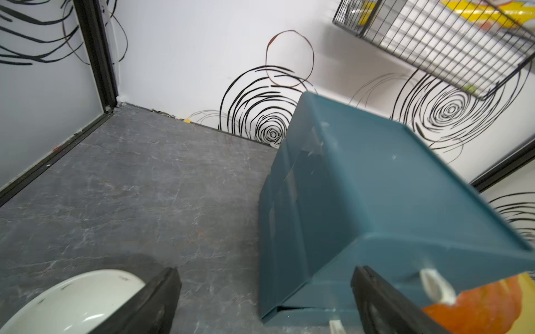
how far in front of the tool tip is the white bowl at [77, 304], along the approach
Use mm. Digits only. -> 45
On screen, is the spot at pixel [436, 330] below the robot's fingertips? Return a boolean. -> True
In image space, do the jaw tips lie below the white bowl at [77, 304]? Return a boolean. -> False
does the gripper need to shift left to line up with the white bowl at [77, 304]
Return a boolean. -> True
